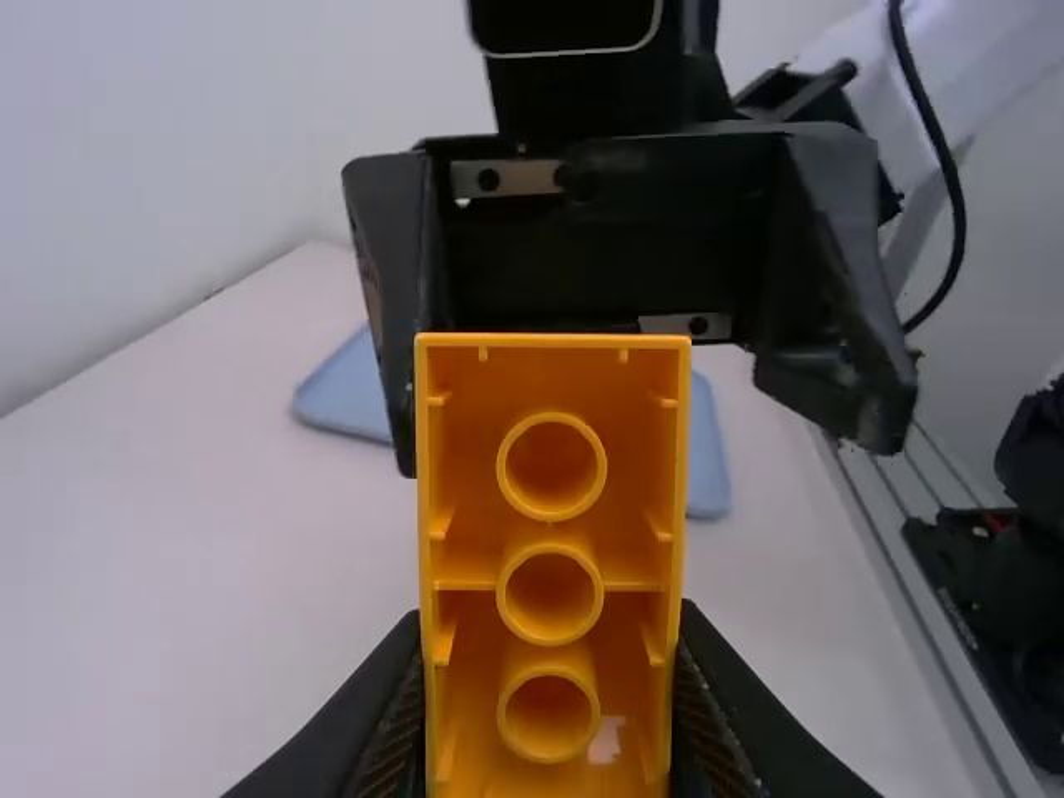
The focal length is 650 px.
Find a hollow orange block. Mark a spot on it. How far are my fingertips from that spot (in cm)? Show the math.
Where the fingertips would meet: pixel (549, 640), depth ≈ 9.5 cm
Hollow orange block: pixel (552, 436), depth ≈ 8.4 cm
Ahead = object depth - fingertip depth = 8.4 - 9.5 = -1.1 cm
Right of the fingertips ≈ 0.0 cm
Down from the fingertips ≈ -3.0 cm
Straight-line distance = sqrt(ahead^2 + right^2 + down^2) = sqrt((-1.1)^2 + 0.0^2 + (-3.0)^2) = 3.2 cm
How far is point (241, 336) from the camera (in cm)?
63.9
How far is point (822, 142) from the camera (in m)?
0.14
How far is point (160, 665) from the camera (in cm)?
32.6
